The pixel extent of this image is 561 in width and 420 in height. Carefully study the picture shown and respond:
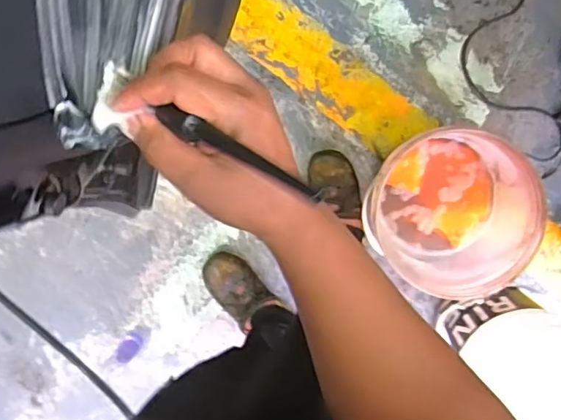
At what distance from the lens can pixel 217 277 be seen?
1.32m

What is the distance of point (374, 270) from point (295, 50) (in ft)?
3.12

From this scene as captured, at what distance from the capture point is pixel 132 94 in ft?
1.13

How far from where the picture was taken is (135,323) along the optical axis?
139.3 centimetres

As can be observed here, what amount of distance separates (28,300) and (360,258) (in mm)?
1220

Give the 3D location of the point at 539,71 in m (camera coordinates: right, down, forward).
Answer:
(0.599, -0.320, 1.181)

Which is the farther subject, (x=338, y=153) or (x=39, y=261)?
(x=39, y=261)

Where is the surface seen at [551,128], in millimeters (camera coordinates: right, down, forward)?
(637, -192, 1200)

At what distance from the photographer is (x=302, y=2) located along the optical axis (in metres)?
1.21

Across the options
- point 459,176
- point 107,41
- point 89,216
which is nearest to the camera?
point 107,41

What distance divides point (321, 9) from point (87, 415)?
1.12 meters

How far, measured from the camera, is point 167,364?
141.2 centimetres

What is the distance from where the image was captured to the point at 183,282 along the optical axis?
1.40 m

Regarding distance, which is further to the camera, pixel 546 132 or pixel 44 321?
pixel 44 321

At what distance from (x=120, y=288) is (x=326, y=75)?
2.323 ft

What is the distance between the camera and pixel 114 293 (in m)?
1.39

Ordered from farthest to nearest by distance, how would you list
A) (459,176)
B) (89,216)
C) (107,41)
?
(89,216), (459,176), (107,41)

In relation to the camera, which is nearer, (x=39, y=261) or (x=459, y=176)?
(x=459, y=176)

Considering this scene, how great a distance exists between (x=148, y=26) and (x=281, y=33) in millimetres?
920

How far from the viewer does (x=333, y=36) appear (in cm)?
121.8

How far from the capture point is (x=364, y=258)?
15.06 inches

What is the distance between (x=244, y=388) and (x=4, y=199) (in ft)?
1.42

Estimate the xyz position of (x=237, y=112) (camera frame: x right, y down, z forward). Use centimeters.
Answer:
(-2.5, -6.1, 34.3)
